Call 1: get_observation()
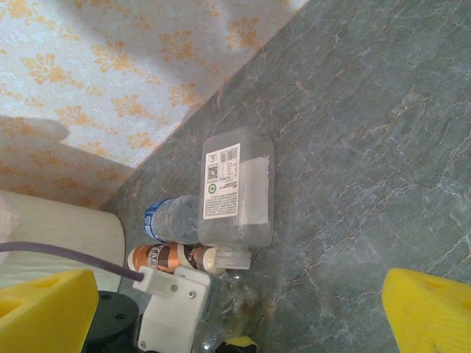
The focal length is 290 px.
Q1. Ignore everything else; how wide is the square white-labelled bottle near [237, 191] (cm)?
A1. 9

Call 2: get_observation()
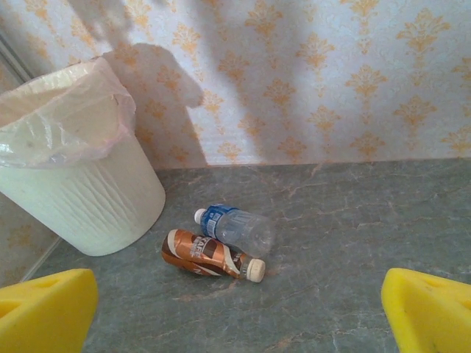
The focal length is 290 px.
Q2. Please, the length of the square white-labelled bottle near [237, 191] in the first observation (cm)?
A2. 16

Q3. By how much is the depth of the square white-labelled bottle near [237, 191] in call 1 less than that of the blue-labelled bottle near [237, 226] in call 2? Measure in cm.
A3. 11

